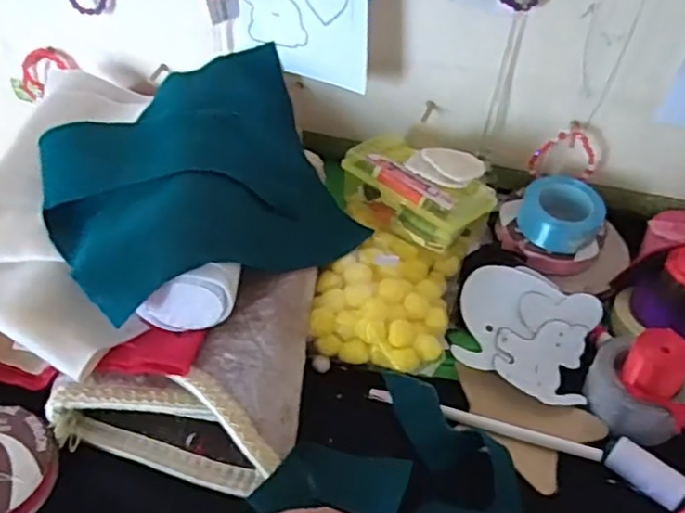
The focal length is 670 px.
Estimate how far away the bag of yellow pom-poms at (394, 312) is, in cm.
55.9
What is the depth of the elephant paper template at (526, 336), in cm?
53.8
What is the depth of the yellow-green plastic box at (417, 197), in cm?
59.0
